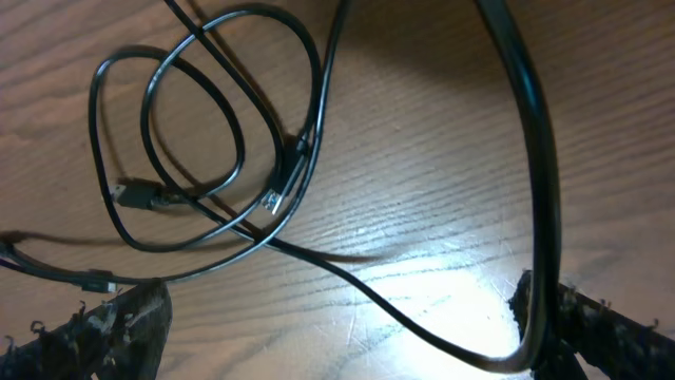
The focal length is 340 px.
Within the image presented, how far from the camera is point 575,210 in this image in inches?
6.72

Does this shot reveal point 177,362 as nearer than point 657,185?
No

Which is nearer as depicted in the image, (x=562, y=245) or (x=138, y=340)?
(x=138, y=340)

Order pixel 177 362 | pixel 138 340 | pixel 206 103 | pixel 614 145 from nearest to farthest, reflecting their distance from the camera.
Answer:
pixel 138 340, pixel 614 145, pixel 206 103, pixel 177 362

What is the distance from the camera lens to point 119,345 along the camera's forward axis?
7.4cm

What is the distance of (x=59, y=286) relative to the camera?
259 mm

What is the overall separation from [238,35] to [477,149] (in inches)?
5.48

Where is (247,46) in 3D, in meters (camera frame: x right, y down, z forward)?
(-0.047, -0.076, 0.184)

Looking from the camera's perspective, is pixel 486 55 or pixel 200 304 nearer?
pixel 486 55

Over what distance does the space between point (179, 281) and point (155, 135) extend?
0.10 meters

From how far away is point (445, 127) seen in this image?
17.4 cm

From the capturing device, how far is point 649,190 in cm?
16.2

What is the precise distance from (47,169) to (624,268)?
1.163 ft

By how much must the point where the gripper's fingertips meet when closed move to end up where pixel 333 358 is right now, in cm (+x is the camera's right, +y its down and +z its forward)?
(0.0, 7.7, 12.9)

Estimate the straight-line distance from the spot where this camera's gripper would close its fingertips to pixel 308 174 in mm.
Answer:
108

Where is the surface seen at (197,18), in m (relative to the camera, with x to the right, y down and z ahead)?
(-0.074, -0.093, 0.185)

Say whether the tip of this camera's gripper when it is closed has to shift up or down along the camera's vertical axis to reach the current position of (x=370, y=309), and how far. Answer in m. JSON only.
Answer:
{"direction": "down", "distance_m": 0.039}

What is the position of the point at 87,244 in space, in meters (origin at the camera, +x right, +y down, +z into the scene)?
(-0.177, 0.040, 0.243)

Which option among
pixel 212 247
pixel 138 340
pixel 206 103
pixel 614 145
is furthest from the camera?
pixel 212 247

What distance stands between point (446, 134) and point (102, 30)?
8.09 inches

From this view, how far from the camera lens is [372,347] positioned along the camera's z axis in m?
0.21

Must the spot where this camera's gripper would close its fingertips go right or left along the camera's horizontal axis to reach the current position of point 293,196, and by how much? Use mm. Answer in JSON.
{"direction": "left", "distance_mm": 23}

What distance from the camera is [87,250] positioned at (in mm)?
244

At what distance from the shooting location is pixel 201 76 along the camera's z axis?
0.19 meters

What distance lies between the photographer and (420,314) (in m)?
0.20

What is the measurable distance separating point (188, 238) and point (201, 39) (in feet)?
0.40

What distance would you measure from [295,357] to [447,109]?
0.18 meters
